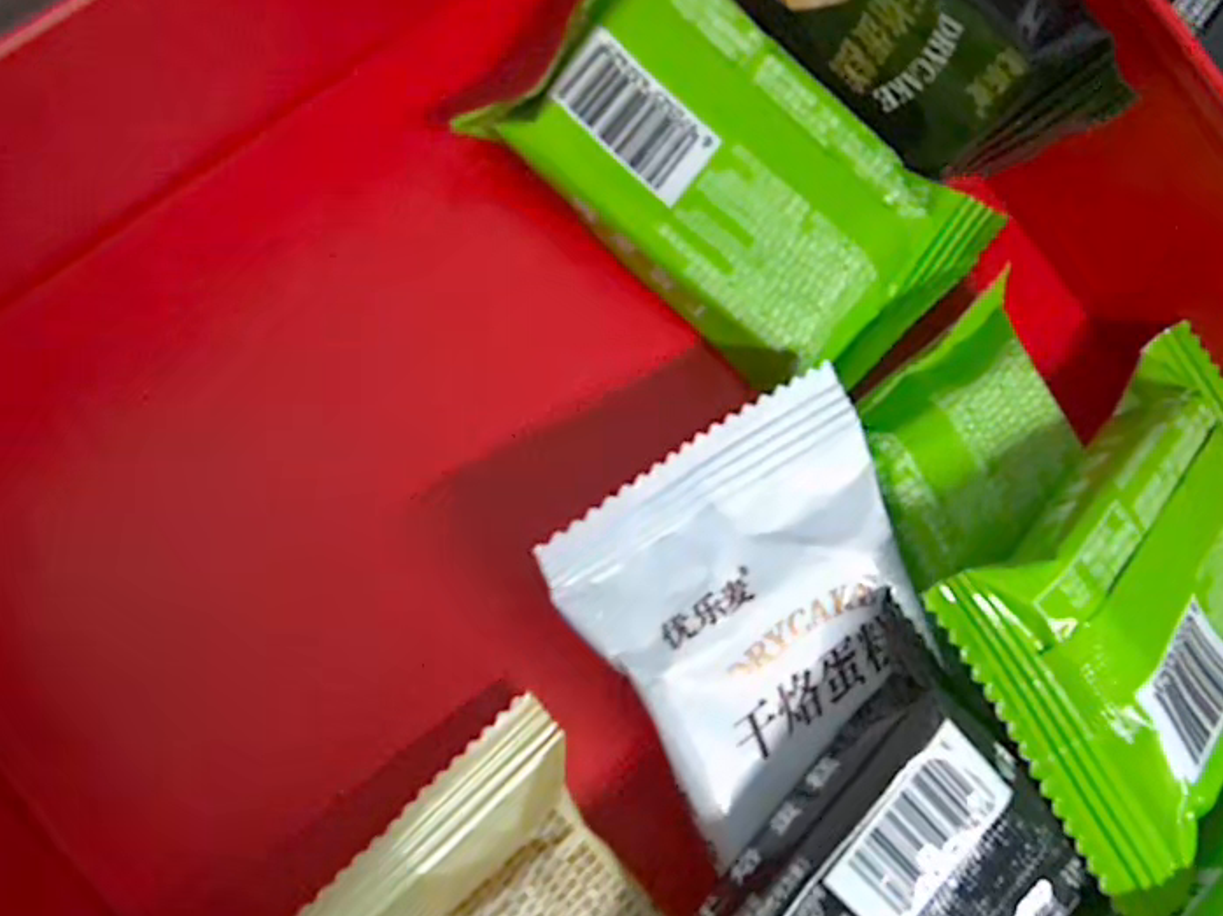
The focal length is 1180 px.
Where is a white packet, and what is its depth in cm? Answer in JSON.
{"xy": [721, 578], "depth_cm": 17.2}
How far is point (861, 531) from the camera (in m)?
0.18
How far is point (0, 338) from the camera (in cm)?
17.2
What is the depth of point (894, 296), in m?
0.20
